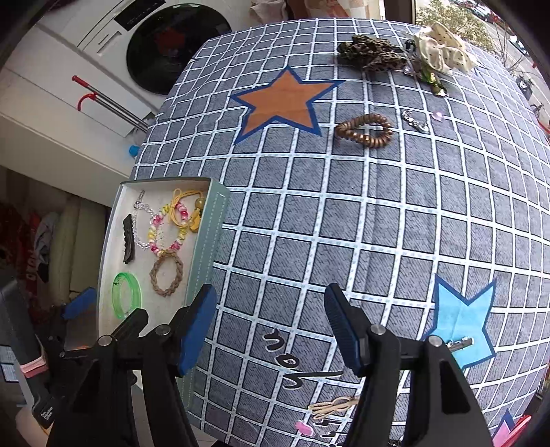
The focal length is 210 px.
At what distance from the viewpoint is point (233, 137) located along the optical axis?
0.252m

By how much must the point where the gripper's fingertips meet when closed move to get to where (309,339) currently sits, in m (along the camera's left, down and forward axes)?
(-0.035, 0.060, 0.046)

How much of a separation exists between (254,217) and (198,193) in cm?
7.9

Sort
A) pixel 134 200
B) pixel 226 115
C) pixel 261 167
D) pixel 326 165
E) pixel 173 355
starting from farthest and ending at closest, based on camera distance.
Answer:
pixel 134 200
pixel 226 115
pixel 261 167
pixel 326 165
pixel 173 355

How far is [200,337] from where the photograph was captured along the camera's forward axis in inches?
3.35

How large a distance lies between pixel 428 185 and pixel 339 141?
0.104m

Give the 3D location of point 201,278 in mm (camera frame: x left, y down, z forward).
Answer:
(69, 45, 205)

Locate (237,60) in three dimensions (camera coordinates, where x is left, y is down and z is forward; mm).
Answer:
(61, -335, 301)

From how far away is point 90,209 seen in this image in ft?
3.224

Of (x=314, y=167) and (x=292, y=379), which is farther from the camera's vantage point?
(x=314, y=167)

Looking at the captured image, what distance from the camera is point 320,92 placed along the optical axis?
0.730 ft

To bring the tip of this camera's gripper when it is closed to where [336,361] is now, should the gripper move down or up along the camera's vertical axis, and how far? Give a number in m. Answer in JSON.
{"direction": "down", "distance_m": 0.080}

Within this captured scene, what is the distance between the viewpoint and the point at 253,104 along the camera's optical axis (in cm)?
25.5

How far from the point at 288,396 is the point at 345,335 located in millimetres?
150

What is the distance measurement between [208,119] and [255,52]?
18.2 centimetres

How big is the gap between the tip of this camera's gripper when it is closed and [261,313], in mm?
78

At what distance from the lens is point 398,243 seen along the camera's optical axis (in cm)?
16.4

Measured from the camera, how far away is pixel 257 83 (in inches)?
10.27

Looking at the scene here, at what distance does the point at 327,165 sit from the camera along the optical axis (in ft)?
0.662

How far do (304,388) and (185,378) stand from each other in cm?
13.1

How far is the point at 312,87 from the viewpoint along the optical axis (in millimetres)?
228

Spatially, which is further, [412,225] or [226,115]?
[226,115]

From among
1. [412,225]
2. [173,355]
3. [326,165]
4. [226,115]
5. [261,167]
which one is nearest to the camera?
[173,355]

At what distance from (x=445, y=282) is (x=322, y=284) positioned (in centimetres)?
12.1

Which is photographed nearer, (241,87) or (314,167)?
(314,167)

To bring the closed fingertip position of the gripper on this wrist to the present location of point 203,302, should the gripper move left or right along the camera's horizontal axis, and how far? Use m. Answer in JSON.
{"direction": "left", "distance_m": 0.033}

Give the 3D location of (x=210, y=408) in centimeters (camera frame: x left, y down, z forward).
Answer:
(7.4, 21.7, 19.0)
